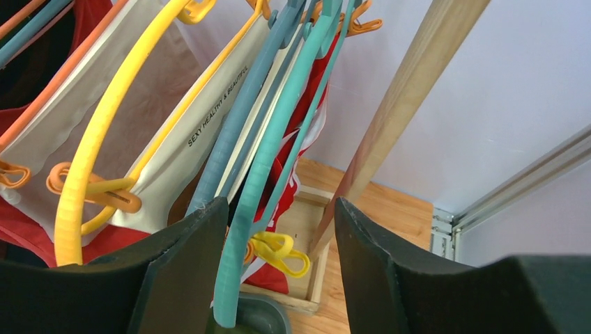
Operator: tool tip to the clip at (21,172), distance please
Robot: Distance is 20.1 centimetres.
